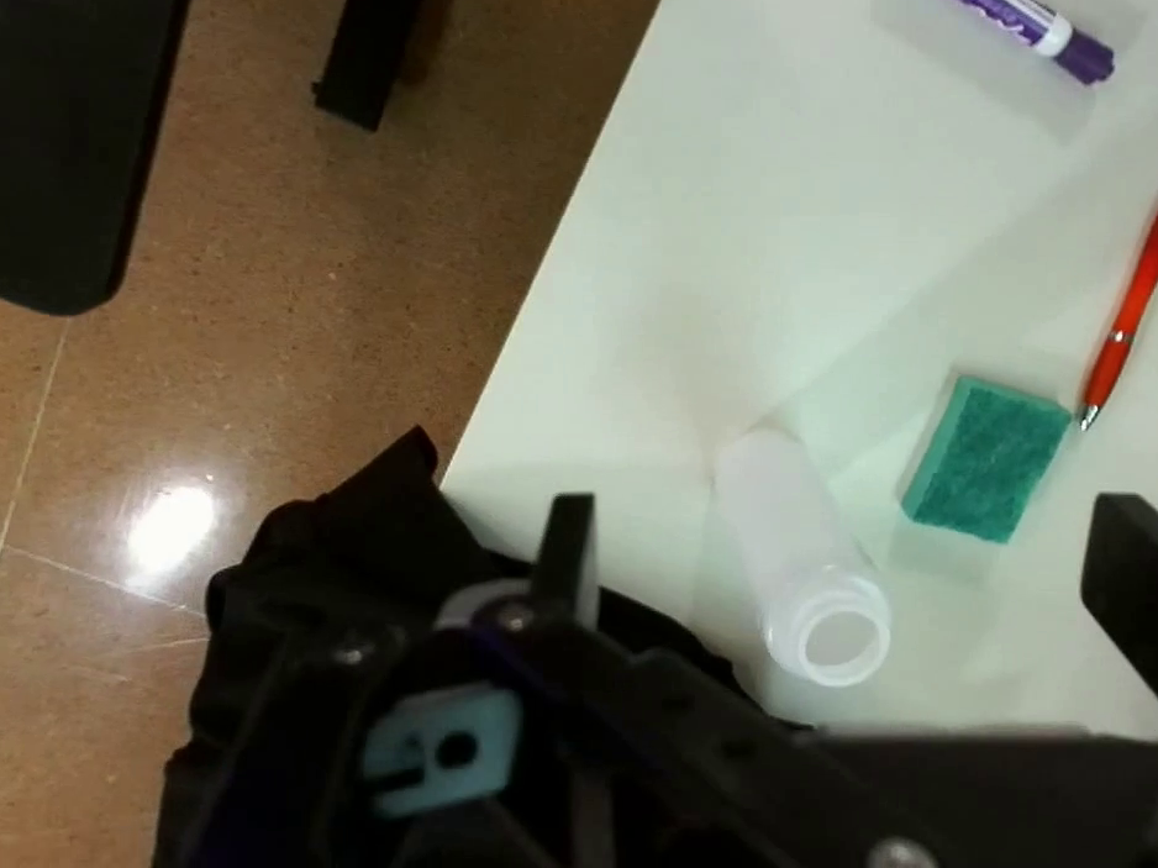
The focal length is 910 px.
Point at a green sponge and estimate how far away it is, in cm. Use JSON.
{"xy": [1004, 427], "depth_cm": 47.7}
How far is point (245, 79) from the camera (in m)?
1.088
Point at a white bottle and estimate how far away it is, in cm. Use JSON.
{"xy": [806, 567], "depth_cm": 34.8}
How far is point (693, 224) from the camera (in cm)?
44.3
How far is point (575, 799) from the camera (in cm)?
9.9
